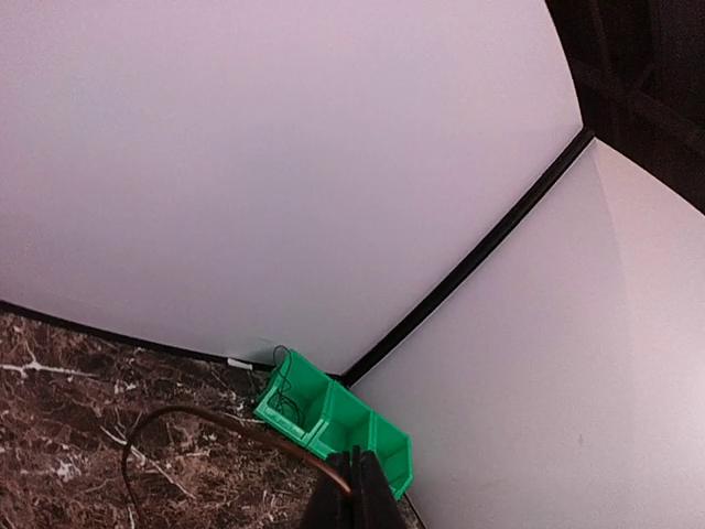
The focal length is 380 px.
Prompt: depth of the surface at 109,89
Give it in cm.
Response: About 35.6 centimetres from the camera.

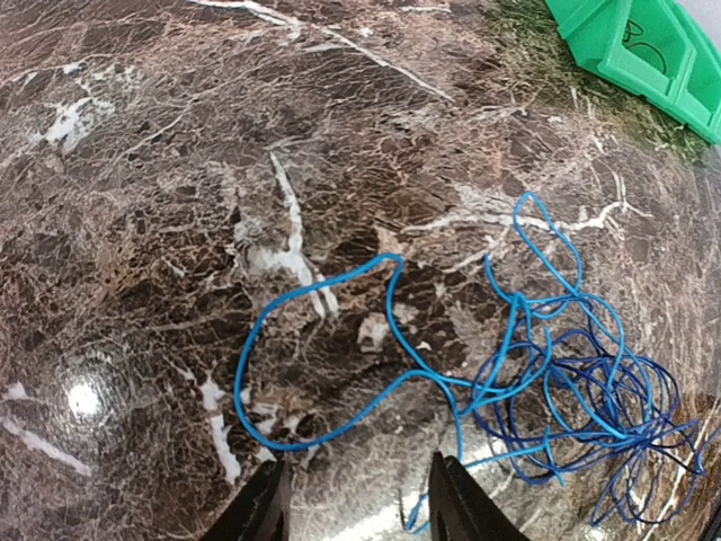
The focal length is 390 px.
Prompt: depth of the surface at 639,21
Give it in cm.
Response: About 25.2 centimetres from the camera.

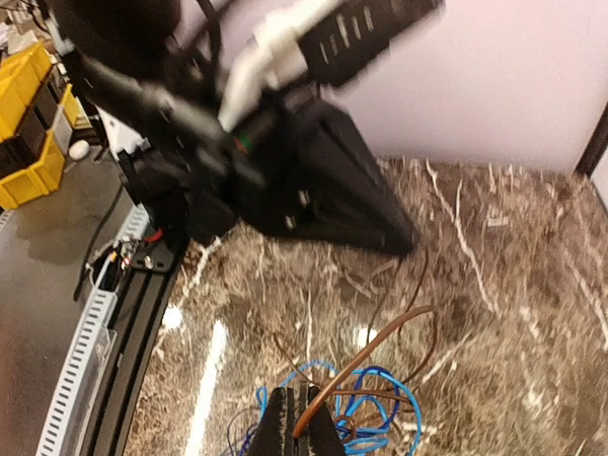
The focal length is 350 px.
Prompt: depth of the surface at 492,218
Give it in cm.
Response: About 47.5 centimetres from the camera.

